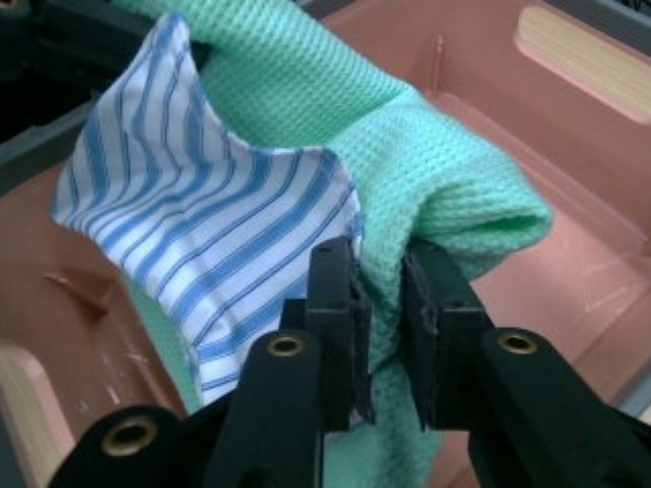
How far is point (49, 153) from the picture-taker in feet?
0.561

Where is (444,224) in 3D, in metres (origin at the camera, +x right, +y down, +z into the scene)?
(0.025, -0.004, 0.094)

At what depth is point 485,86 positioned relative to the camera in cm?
25.1

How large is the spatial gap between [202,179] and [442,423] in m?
0.082

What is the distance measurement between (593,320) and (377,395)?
15.6 centimetres

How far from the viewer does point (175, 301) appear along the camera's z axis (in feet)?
0.333

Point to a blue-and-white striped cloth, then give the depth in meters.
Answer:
(204,230), 0.114 meters

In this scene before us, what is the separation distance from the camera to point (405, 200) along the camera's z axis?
90mm

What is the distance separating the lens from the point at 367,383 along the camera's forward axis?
3.29 inches

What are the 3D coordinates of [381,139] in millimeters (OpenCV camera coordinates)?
(13, -24, 102)

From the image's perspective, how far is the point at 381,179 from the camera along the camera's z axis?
0.096 meters

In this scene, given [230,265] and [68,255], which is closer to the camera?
[230,265]

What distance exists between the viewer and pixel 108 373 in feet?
0.682

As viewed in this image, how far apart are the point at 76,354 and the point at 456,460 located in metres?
0.170

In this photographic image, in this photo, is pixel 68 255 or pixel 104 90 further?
pixel 68 255

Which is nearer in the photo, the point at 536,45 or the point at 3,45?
the point at 3,45

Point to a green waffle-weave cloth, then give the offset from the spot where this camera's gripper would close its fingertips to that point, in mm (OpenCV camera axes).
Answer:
[387, 131], offset (2, -33, -10)

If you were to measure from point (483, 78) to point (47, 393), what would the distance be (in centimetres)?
25.6

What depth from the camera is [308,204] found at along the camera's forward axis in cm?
10.7
